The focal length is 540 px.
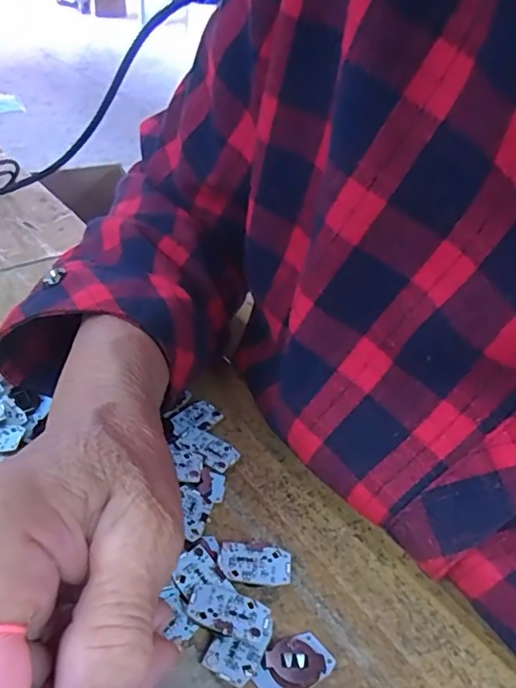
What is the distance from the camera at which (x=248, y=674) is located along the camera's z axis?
7.01 inches

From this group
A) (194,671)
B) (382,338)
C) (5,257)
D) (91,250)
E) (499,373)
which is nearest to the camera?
(194,671)

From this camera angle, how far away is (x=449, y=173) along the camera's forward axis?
201 mm

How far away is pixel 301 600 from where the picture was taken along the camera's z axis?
0.695ft

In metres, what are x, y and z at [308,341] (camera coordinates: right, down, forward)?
(0.019, 0.001, 0.238)

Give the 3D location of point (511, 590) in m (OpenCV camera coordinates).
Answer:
(0.084, 0.084, 0.188)

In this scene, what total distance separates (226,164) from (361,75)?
0.100 meters

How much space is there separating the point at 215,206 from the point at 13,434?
16.4 centimetres

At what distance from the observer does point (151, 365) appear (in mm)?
224

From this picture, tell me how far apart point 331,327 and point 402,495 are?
7.2 centimetres

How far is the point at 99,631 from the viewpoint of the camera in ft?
0.377

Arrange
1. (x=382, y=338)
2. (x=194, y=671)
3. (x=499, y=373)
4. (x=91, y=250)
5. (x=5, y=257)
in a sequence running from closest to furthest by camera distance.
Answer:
(x=194, y=671)
(x=499, y=373)
(x=382, y=338)
(x=91, y=250)
(x=5, y=257)

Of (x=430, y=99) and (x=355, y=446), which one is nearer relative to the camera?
(x=430, y=99)

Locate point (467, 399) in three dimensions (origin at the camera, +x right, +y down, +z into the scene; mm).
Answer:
(73, 22, 210)

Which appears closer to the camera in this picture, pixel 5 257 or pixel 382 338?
pixel 382 338

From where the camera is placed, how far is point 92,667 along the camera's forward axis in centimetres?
10.9

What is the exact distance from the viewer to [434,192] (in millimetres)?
204

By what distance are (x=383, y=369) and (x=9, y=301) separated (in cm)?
26.2

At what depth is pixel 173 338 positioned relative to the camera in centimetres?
24.6

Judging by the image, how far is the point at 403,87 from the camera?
201mm

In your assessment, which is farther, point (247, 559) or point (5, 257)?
point (5, 257)

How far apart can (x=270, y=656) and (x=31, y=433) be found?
157 millimetres

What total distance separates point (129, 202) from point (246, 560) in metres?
0.216
